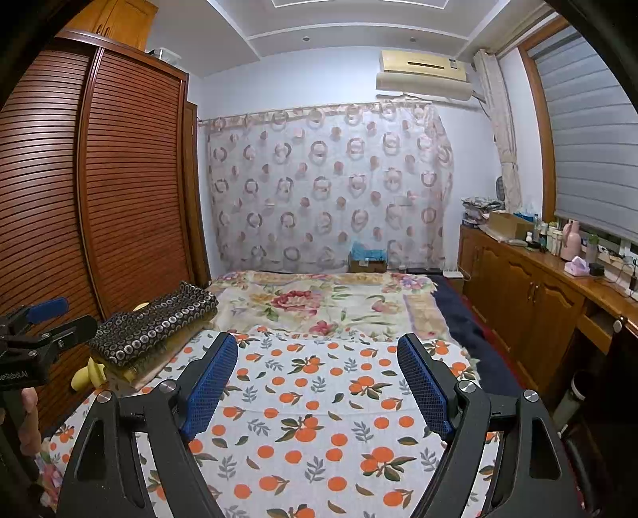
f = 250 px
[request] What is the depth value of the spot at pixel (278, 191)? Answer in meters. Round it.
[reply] 2.11 m, roughly.
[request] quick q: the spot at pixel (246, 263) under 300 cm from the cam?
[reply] Yes
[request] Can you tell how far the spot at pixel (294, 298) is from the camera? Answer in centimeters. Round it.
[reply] It's 116 cm away.
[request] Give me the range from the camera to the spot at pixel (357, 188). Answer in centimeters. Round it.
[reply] Depth: 199 cm.
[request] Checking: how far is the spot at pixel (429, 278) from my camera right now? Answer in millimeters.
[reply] Roughly 1367 mm.
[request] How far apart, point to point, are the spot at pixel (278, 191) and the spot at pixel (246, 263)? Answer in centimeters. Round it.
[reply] About 75 cm, straight-line.
